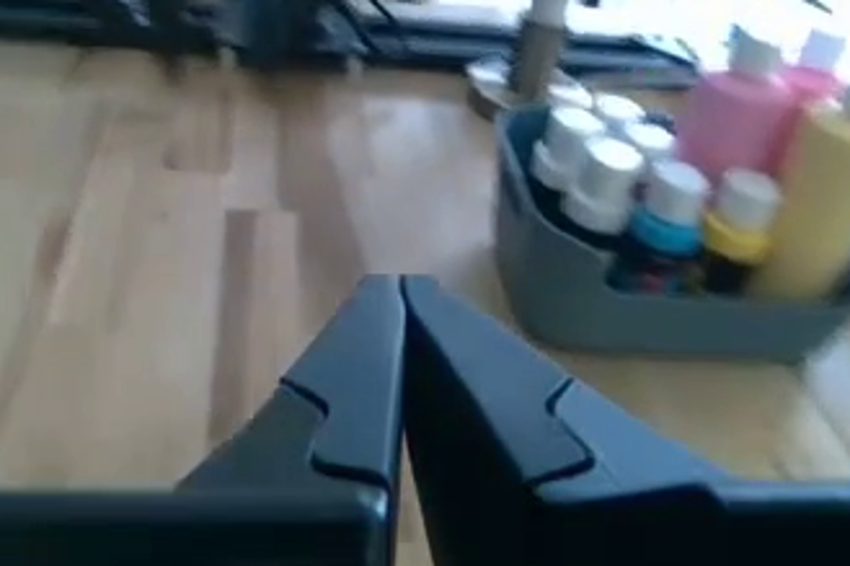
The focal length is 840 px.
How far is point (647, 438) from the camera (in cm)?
6.4
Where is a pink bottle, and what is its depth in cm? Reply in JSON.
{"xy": [737, 107], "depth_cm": 42.4}
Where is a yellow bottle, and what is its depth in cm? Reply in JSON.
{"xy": [846, 156], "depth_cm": 39.8}
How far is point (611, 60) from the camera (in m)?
0.767
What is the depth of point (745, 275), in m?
0.437
